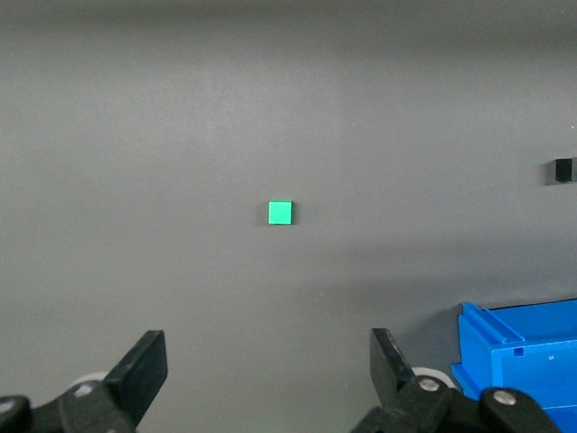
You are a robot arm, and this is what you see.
Tell me how far into the scene the green cube sits, measured from the camera. Reply in plain English. The camera is 0.557 meters from the green cube.
Robot, how far up or down in your own frame do you need to shift to line up with the green cube? Reply in plain English. Roughly 0.044 meters up.
